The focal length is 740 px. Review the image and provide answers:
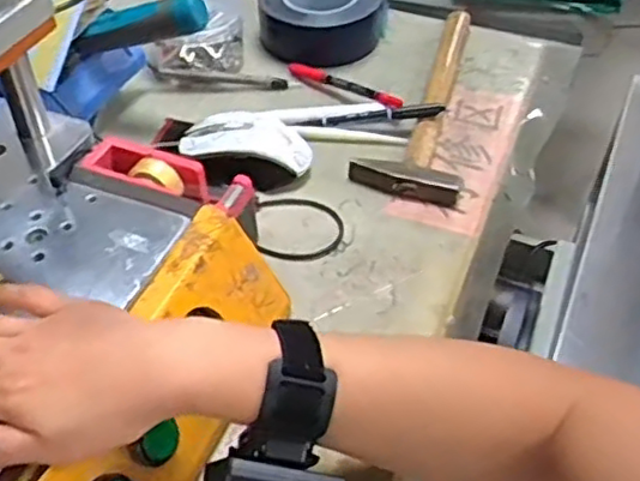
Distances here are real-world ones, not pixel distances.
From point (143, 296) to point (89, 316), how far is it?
6.3 cm

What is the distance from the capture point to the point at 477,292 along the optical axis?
578 mm

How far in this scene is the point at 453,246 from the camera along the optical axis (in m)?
0.593

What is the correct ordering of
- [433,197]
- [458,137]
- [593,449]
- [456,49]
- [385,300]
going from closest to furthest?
[593,449] → [385,300] → [433,197] → [458,137] → [456,49]

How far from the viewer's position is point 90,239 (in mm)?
487

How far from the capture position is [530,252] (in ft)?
2.662

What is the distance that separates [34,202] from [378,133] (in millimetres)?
316

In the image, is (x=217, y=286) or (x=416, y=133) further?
(x=416, y=133)

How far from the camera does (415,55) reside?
78.1 cm

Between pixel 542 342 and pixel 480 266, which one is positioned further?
pixel 542 342

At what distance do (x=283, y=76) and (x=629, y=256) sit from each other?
39.5 centimetres

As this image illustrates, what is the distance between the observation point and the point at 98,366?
35.5 cm

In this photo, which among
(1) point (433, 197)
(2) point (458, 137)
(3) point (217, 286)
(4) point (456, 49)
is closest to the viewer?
(3) point (217, 286)

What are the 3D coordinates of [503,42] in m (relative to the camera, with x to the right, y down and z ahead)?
(0.198, -0.213, 0.804)

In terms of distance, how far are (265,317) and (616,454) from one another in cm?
23.7

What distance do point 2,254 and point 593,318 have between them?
1.697 ft

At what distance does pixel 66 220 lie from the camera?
494 millimetres

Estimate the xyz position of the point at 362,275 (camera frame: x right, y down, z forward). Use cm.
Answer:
(3.3, 2.7, 57.4)

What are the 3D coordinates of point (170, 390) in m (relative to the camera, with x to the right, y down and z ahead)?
(-0.072, 0.072, 0.356)

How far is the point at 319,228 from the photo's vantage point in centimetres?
61.5

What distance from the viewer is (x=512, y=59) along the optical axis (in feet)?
2.569

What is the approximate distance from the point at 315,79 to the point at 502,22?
0.883 feet

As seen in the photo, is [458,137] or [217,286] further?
[458,137]
